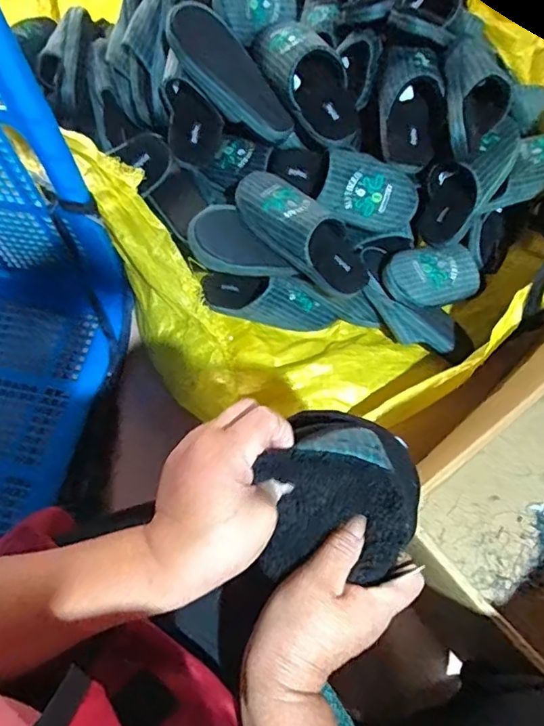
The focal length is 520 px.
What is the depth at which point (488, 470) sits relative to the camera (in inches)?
33.40

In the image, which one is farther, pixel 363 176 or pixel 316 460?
pixel 363 176

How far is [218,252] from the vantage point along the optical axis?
2.827 feet

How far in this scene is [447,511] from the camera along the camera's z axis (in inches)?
32.35

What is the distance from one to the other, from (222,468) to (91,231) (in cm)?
64.0

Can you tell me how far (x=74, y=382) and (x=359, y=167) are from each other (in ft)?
1.993

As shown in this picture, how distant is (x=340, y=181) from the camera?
0.846 m

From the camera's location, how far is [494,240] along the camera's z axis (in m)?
0.959

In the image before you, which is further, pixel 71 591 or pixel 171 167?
pixel 171 167

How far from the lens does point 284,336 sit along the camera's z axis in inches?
37.48

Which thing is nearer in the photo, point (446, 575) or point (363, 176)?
point (446, 575)

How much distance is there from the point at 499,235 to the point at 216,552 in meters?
0.863

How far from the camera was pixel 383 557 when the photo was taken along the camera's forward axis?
35.1cm

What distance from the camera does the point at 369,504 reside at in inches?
14.54

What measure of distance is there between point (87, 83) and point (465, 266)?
2.435 feet

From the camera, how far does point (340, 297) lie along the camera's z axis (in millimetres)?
894

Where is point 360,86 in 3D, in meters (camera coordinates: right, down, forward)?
(0.153, -0.478, 0.902)

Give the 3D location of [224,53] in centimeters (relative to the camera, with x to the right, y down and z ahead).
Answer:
(-7.9, -51.1, 86.4)

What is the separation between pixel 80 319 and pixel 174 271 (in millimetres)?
275

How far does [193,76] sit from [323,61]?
8.56 inches

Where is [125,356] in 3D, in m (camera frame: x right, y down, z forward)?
(-0.263, -0.012, 0.938)

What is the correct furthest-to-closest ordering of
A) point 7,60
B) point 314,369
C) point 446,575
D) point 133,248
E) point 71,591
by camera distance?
point 314,369 → point 133,248 → point 7,60 → point 446,575 → point 71,591

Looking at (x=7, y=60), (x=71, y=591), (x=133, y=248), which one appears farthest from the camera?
(x=133, y=248)
